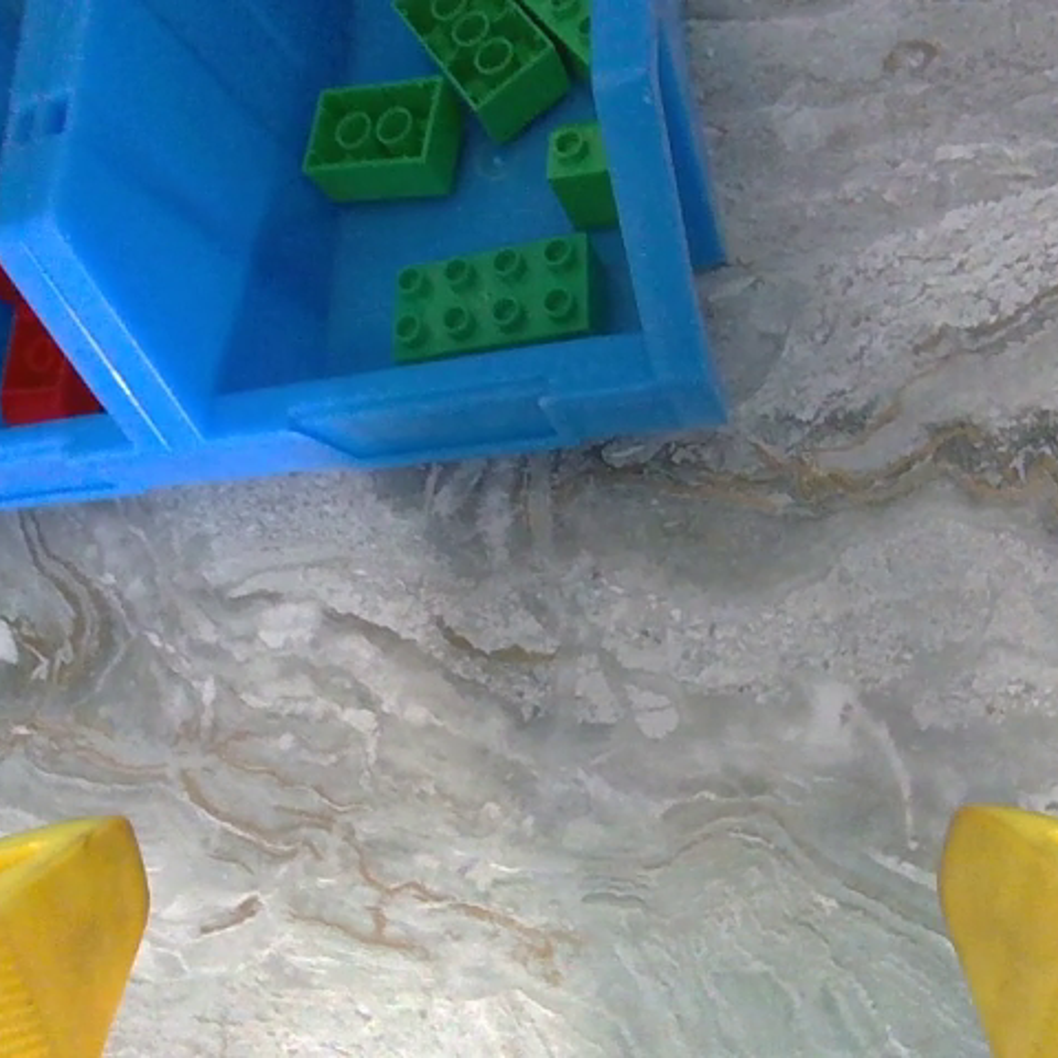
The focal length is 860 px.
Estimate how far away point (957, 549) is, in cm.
22.0
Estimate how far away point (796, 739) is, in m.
0.223
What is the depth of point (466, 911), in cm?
24.2
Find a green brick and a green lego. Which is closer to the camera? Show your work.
Green brick: at (386, 142), depth ≈ 28.6 cm
Green lego: at (534, 292), depth ≈ 25.5 cm
Depths: 25.5 < 28.6
Answer: green lego
